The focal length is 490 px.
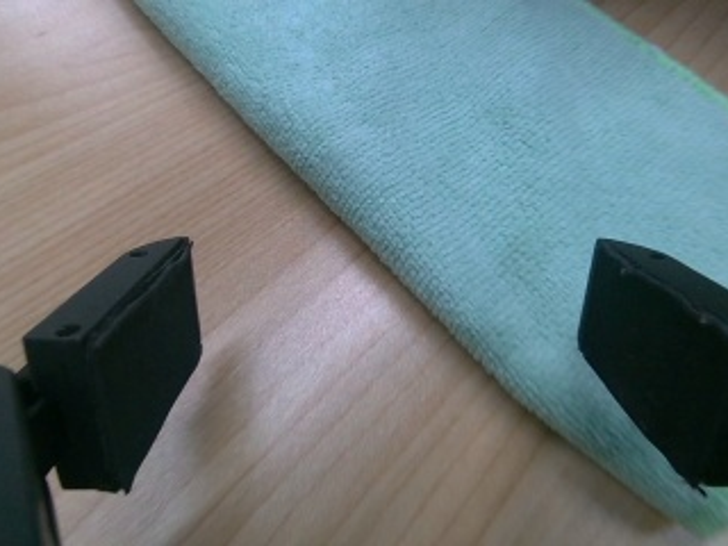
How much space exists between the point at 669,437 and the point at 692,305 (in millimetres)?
21

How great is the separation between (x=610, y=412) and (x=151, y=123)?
0.147m

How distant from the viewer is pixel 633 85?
0.165 meters

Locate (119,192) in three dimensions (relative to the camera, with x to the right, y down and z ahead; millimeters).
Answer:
(-69, -23, 137)

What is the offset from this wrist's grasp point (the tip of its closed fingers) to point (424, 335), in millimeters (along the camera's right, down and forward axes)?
(6, 9, 12)

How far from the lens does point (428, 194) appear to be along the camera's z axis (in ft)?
0.418

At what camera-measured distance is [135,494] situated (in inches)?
4.07

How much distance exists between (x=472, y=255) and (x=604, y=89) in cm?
8.7

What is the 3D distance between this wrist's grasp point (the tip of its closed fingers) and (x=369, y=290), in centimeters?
1.8

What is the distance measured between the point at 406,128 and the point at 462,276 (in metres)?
0.046

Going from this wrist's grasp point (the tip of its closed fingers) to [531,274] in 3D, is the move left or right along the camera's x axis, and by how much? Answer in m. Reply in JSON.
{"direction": "right", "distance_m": 0.030}

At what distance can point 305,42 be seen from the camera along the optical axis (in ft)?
0.512

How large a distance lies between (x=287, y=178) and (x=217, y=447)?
0.075 m

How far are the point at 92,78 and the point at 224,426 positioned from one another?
0.120 meters

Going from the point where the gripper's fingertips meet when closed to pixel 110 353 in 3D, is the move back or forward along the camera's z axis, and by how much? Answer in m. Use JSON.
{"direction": "back", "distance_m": 0.045}

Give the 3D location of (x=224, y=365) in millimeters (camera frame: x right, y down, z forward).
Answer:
(-33, 22, 117)

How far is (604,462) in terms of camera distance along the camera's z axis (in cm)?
11.1

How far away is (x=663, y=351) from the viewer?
0.256ft

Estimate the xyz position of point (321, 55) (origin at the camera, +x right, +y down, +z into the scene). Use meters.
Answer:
(-0.013, -0.068, 0.153)

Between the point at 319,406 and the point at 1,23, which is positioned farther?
the point at 1,23

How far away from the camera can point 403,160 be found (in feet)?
0.433

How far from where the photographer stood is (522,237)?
123 mm

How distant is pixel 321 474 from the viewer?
0.108 metres

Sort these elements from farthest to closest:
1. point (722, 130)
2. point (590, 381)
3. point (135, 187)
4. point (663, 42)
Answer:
point (663, 42) → point (722, 130) → point (135, 187) → point (590, 381)

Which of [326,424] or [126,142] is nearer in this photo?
[326,424]

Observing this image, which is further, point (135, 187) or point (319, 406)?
point (135, 187)

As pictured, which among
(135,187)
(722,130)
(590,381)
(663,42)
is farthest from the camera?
(663,42)
